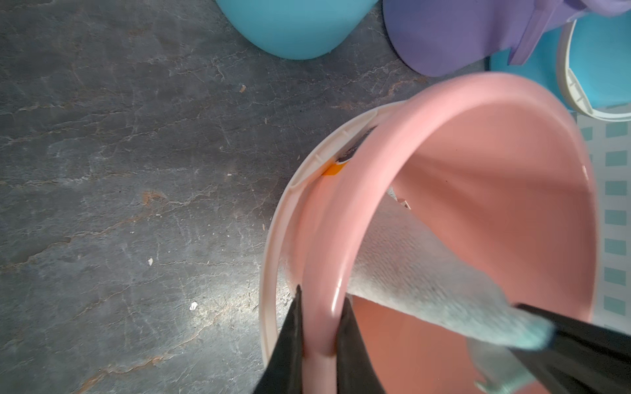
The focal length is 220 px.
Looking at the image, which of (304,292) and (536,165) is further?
(536,165)

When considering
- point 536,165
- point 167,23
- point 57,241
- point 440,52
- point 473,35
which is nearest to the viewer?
point 536,165

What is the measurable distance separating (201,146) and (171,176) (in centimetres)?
4.1

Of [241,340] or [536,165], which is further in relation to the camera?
[241,340]

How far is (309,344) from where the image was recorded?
75 millimetres

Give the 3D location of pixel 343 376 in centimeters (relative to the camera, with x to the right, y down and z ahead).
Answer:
(0.7, 4.6, 5.9)

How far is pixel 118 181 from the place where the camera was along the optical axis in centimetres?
20.6

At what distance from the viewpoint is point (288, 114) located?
0.862ft

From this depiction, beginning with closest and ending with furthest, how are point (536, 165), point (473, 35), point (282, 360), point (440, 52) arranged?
point (282, 360) < point (536, 165) < point (473, 35) < point (440, 52)

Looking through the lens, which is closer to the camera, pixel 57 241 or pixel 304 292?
pixel 304 292

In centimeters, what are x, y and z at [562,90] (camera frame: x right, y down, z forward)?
(33.6, -13.0, 30.0)

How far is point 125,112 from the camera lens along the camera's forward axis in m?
0.21

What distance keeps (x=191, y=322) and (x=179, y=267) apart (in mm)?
56

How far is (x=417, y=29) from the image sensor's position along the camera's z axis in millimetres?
270

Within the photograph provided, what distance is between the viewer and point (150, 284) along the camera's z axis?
0.21m

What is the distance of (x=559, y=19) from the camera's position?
0.19 meters

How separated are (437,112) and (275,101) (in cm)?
21.6

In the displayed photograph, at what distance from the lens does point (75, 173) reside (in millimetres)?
195

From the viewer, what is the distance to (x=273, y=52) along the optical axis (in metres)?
0.24

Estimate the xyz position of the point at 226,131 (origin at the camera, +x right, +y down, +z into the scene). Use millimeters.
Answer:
(-99, -62, 239)

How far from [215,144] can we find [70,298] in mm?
180

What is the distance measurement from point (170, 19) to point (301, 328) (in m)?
0.29

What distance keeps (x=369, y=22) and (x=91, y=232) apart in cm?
38.9
